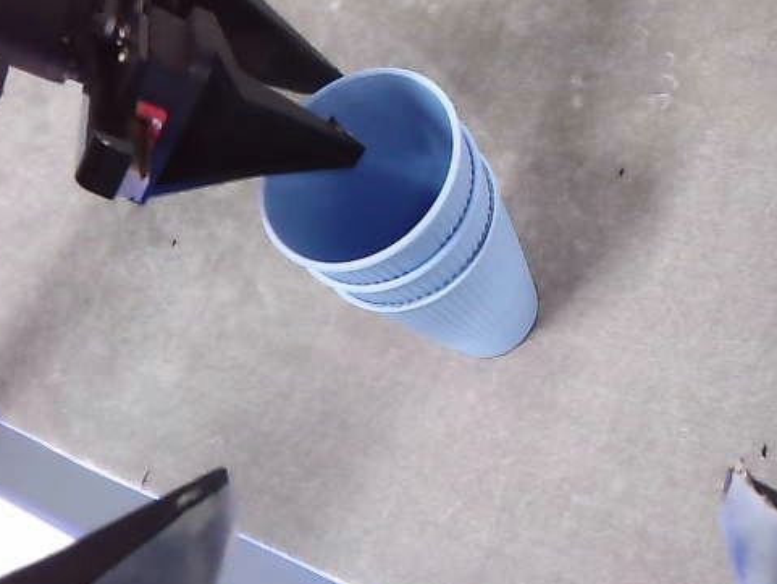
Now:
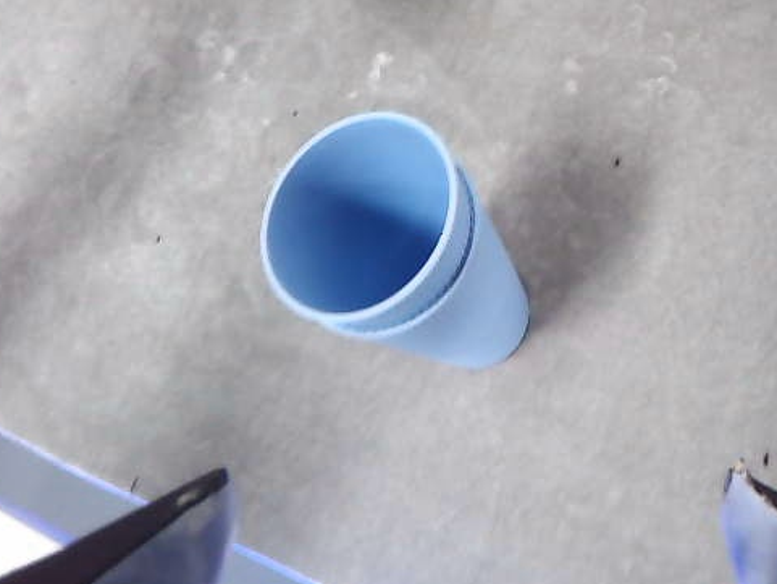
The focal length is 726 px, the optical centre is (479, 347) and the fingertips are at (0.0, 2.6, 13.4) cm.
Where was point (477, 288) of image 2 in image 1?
[488, 274]
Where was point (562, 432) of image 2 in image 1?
[567, 426]
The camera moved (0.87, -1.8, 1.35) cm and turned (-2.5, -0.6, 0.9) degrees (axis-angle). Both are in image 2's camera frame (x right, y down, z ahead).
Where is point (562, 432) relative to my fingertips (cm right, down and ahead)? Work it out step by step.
Match in image 1: (567, 426)
Lens distortion: small
With the camera's turn undone = (567, 426) rotated by (2.5, 0.6, -0.9) degrees = (575, 393)
Shift in y = 393 − 432 = -39 px
Pixels from centre = 393 − 347 = 46 px
Depth = (focal length × move down − pixels from centre × move ahead) / shift = (726 × (-1.8) − 46 × 1.35) / (-39) = (-1306.8 − 62.1) / (-39) = -1368.9 / (-39) = 35.1 cm
Right of the camera = (x − centre x) × depth / focal length = (562 − 479) × 35.1 / 726 = 4.0 cm
Down from the camera = (y − centre y) × depth / focal length = (432 − 347) × 35.1 / 726 = 4.1 cm
Offset = (right, down, depth) − fingertips = (4.0, 4.1, 35.1) − (0.0, 2.6, 13.4) = (4.0, 1.5, 21.7) cm
Between the fingers? no
